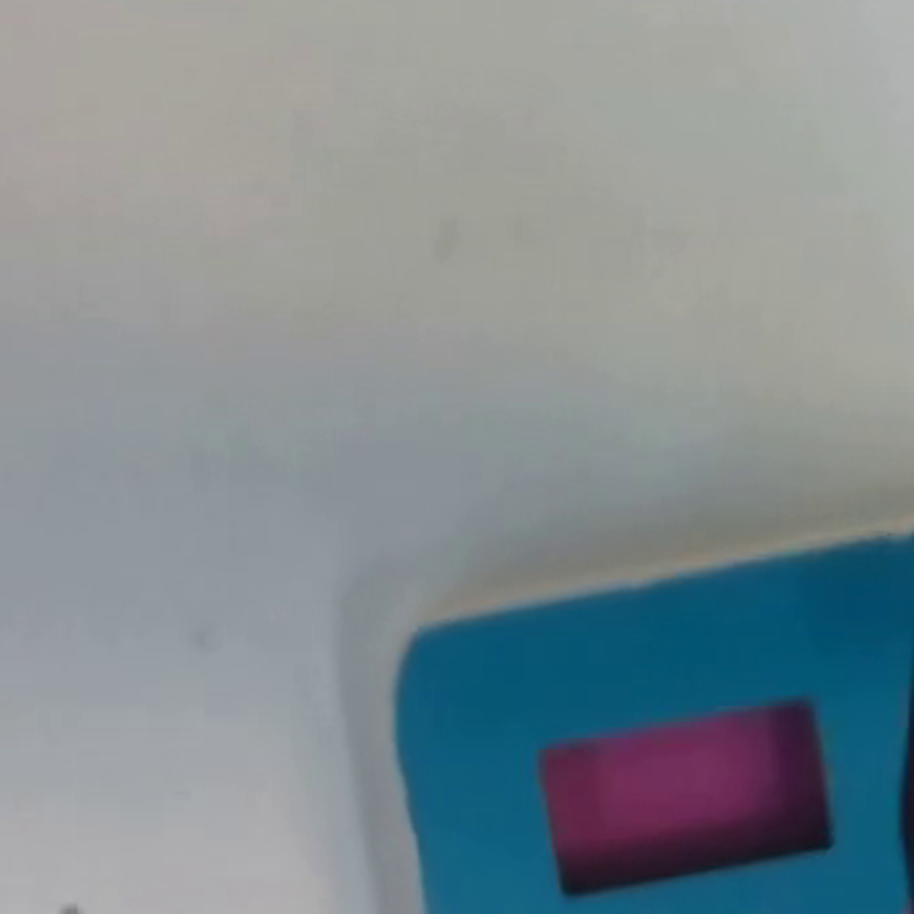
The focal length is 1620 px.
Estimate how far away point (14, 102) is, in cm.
14.6
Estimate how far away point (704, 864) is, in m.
0.132
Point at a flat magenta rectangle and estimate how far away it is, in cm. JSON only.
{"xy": [688, 787], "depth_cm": 13.1}
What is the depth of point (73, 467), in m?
0.150
